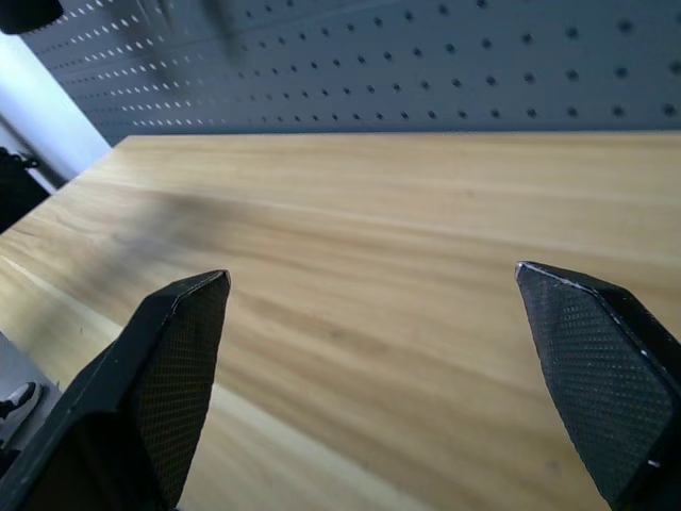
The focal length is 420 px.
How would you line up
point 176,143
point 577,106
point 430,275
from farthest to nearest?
point 176,143
point 577,106
point 430,275

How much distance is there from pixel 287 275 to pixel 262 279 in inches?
0.73

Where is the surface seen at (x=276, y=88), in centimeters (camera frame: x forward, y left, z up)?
(40.0, 5.8, 15.6)

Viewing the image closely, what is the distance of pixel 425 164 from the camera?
30.5 cm

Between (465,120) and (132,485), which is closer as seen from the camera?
(132,485)

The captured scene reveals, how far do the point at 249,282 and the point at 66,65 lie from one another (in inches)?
22.13

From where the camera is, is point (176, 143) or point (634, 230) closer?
point (634, 230)

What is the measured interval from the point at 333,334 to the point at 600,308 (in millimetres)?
160

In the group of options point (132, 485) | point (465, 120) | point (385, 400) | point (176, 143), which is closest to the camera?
point (132, 485)

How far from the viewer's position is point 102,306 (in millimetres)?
322

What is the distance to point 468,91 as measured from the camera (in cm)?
29.3

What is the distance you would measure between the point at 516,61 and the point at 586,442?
0.250 m

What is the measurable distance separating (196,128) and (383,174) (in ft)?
1.059

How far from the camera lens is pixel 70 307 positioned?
0.339 meters

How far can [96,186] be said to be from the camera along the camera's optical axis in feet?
1.759

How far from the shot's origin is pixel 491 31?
0.256 m

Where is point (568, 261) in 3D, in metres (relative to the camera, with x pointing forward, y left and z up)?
(0.200, -0.111, -0.004)

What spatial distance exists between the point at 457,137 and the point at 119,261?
29.9 cm

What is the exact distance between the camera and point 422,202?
0.274 metres

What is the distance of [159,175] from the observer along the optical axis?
0.485 m

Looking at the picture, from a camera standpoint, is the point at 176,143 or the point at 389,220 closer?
the point at 389,220

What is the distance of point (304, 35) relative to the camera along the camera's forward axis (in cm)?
33.5

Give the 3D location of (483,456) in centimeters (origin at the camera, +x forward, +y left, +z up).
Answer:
(15.5, -5.5, -7.6)
